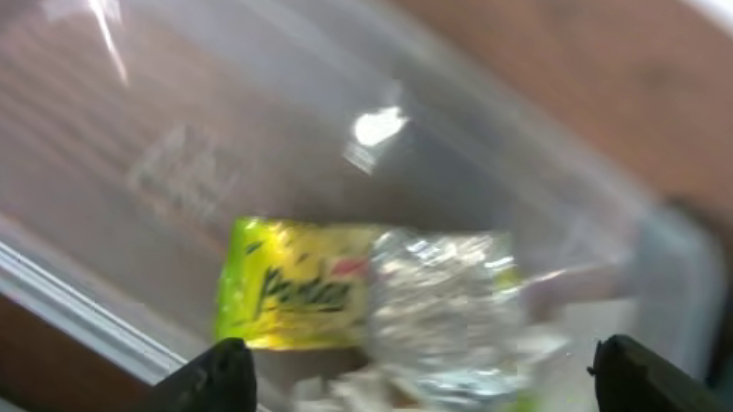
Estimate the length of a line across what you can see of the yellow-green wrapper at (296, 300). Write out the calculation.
Real span ≈ 4.7 cm
Opposite edges: (293, 349), (301, 223)
Span in the image = √((301 − 293)² + (349 − 223)²) = 126 px
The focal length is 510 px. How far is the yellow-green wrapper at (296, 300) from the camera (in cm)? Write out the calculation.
Depth = focal length × real span / span in the image = 510 × 4.7 / 126 = 19.0 cm
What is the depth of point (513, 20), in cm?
33.2
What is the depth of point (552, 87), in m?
0.325
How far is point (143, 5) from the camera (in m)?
0.252
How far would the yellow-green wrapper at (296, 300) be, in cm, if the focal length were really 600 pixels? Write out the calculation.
Depth = focal length × real span / span in the image = 600 × 4.7 / 126 = 22.4 cm
